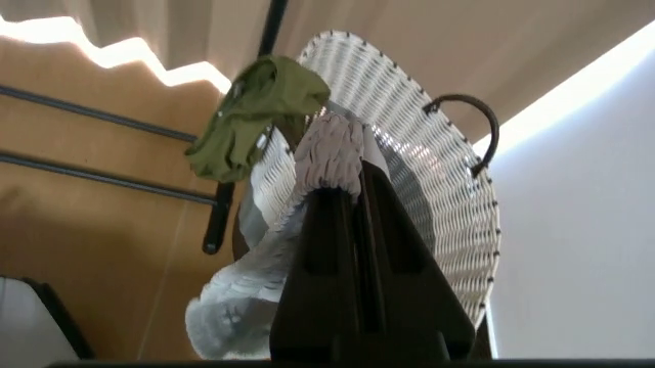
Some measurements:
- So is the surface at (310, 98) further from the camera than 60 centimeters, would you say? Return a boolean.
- False
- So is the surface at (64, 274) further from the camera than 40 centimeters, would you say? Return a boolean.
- True
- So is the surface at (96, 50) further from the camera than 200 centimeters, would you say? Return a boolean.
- False
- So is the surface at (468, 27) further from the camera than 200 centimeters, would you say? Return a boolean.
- False
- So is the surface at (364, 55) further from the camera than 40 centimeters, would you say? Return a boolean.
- True
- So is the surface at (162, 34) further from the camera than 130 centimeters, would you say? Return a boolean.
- False
